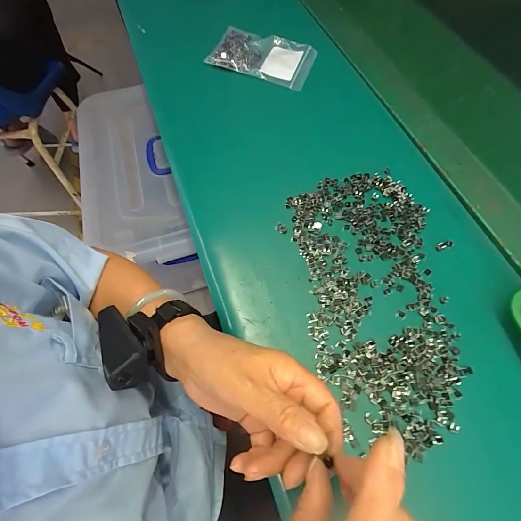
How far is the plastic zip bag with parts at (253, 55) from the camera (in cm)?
46.5
